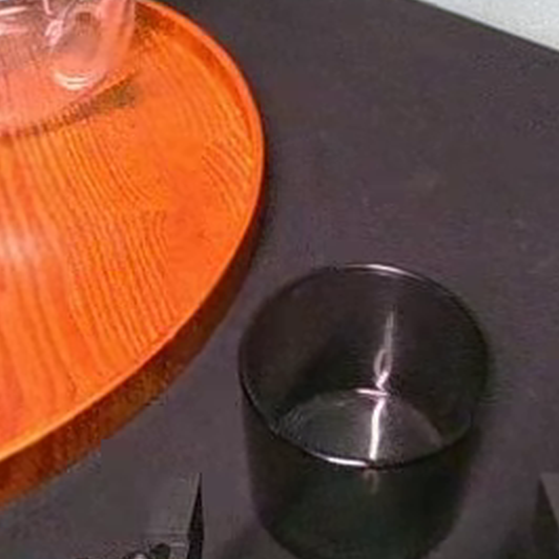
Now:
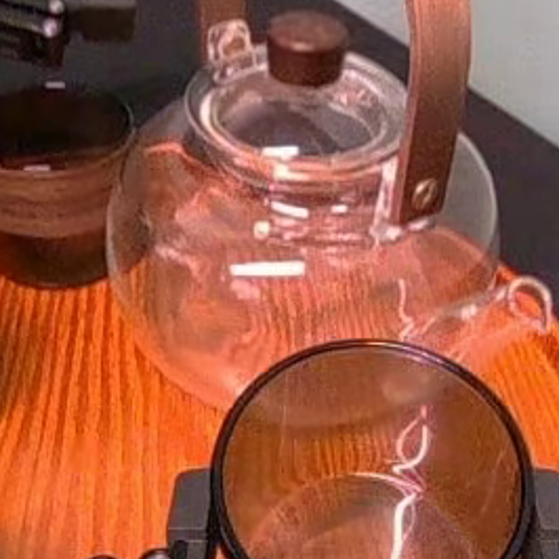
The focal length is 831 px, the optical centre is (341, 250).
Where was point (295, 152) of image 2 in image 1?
out of view
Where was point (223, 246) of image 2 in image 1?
out of view
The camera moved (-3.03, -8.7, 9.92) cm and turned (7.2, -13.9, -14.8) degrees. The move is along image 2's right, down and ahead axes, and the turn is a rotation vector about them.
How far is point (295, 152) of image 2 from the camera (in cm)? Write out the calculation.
Match in image 1: out of view, so can't triangulate
Estimated depth ≈ 25.9 cm
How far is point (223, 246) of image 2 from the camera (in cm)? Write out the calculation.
Match in image 1: out of view, so can't triangulate
Estimated depth ≈ 26.1 cm
